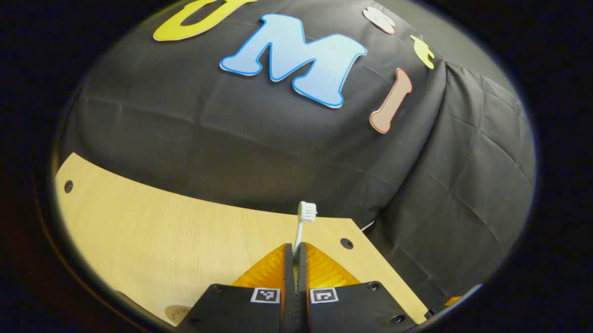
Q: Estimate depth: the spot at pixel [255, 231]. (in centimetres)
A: 37.0 centimetres.
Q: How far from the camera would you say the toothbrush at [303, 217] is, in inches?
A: 5.9 inches.
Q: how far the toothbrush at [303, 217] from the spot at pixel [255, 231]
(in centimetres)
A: 27.8 centimetres.
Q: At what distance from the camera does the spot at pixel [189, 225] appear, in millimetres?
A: 282 millimetres.
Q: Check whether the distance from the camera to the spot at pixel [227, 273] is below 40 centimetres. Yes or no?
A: Yes.
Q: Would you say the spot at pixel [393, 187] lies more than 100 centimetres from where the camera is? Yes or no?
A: No.
